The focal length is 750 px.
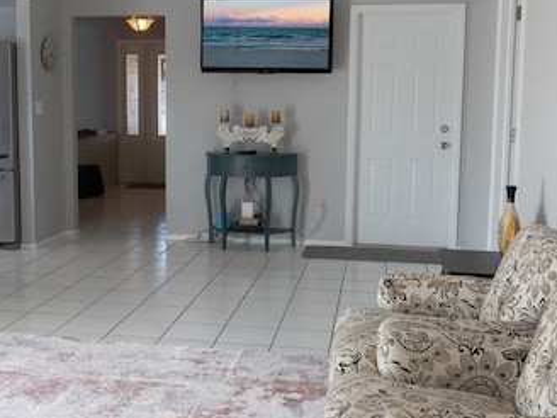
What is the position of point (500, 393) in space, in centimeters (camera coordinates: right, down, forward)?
(64, 53, 229)

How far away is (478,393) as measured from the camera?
2301 millimetres

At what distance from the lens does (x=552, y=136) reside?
3243mm

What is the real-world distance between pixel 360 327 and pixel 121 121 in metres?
8.38

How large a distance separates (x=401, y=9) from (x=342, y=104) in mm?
924

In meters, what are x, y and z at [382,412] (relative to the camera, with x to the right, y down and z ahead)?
(0.27, 0.53, 2.05)

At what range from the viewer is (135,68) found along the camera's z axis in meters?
10.5

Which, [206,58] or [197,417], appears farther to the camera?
[206,58]

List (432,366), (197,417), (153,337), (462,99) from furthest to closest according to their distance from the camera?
(462,99) → (153,337) → (197,417) → (432,366)

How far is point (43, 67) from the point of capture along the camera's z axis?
6.34 meters

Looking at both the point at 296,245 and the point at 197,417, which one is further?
the point at 296,245

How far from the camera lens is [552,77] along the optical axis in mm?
3248

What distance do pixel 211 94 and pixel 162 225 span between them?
1.68m

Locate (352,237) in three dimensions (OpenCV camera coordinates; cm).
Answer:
(64, 24, 669)

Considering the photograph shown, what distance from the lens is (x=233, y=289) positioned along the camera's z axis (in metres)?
5.18

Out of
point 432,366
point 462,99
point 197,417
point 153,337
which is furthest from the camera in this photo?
point 462,99

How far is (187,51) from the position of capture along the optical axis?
6.59 metres

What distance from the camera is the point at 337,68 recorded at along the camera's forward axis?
645cm

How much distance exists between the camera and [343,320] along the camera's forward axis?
298cm

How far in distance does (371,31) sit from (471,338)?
4446 mm

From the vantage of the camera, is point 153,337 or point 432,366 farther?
point 153,337

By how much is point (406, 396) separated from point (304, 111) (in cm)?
463

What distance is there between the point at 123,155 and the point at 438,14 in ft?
18.8
